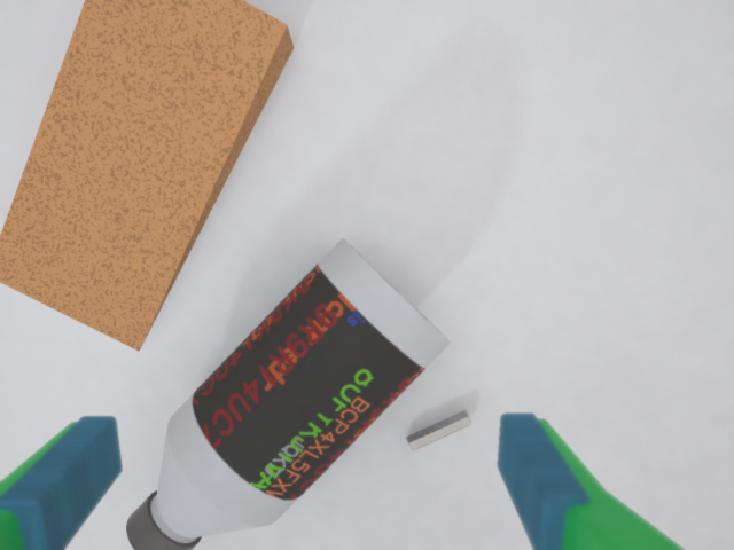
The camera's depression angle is 85°.
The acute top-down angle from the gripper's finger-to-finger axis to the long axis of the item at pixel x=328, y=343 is 46°.
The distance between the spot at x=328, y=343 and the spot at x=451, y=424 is 10 cm.
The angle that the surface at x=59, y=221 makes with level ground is 10°.
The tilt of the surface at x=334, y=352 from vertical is 81°.
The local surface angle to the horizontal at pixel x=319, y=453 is 38°.
